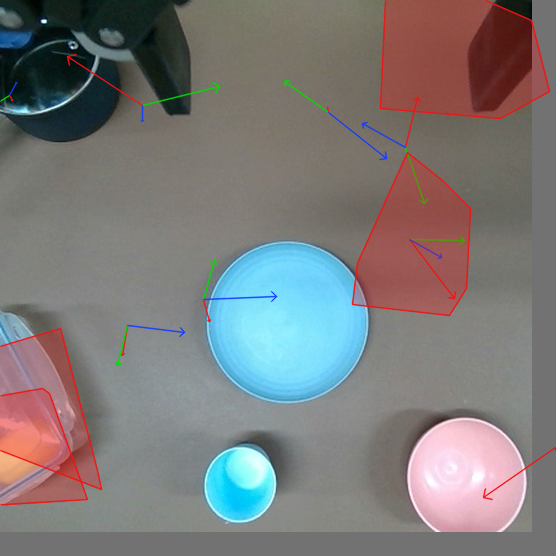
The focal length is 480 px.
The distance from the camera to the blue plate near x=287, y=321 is 61cm.
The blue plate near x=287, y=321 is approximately 20cm in width.
